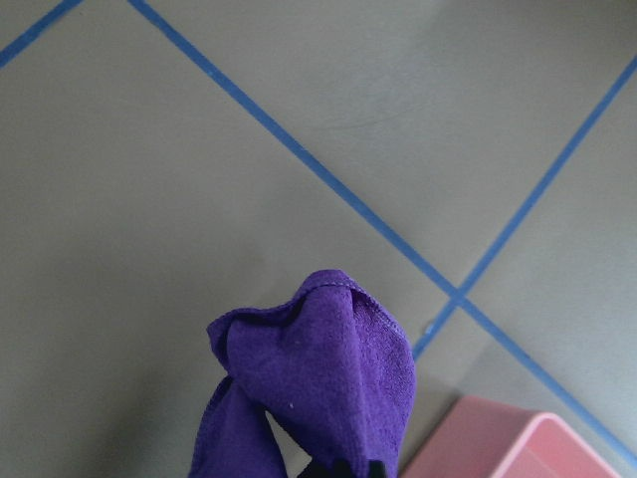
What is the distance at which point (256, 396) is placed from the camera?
19.5 cm

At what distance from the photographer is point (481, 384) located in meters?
0.410

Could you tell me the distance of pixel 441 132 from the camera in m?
0.421

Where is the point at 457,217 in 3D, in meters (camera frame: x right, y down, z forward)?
(0.125, -0.018, 0.417)

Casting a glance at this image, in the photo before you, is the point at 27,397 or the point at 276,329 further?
the point at 27,397

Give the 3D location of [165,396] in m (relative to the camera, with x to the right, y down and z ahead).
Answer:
(-0.116, 0.120, 0.348)

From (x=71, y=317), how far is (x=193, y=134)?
0.166 metres

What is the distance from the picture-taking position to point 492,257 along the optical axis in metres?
0.422

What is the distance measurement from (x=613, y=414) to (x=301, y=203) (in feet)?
1.185

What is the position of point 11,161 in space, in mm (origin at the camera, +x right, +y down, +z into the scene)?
(-227, -56, 338)

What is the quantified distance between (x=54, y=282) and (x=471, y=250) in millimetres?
342

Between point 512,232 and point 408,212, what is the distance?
104 mm

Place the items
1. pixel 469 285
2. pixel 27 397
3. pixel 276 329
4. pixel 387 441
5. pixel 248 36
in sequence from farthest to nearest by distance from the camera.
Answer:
pixel 469 285
pixel 248 36
pixel 27 397
pixel 276 329
pixel 387 441

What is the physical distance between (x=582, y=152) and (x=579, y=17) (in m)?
0.142

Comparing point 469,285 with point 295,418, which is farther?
point 469,285

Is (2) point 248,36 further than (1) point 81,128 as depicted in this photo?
Yes

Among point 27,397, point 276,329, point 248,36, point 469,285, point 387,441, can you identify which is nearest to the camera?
point 387,441

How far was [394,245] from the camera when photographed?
401 mm

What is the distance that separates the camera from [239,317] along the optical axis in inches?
9.03

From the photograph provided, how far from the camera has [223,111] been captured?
37.7 centimetres

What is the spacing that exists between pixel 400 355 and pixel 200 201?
225 mm

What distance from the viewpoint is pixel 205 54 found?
1.239ft

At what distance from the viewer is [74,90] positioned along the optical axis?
0.352 meters
